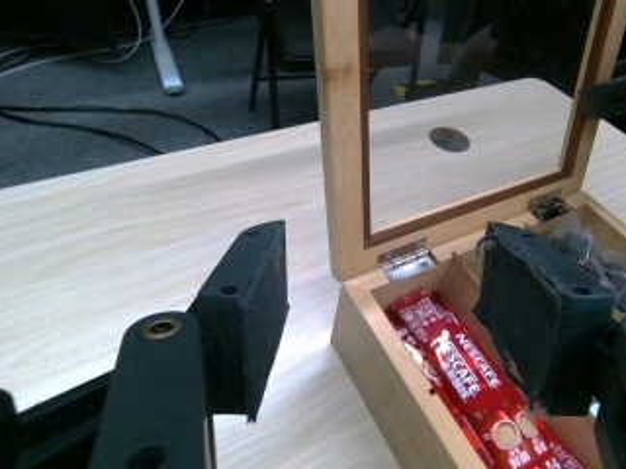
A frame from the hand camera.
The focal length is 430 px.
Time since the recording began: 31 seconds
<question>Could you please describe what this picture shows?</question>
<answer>A dark two-fingered gripper is positioned over a light wooden table, next to an open wooden box with a clear-windowed lid that holds red Nescafe packets.</answer>
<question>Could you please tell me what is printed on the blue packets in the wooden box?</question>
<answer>The packets are actually red rather than blue, and they have Nescafe printed on them.</answer>
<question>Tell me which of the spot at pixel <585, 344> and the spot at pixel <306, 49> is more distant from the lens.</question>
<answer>Looks like the spot at pixel <306, 49>.</answer>
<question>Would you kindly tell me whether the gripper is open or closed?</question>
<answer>The gripper is open.</answer>
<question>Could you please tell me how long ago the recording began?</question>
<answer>The recording began 31 seconds ago.</answer>
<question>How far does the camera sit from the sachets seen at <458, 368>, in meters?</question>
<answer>It's about 0.239m away.</answer>
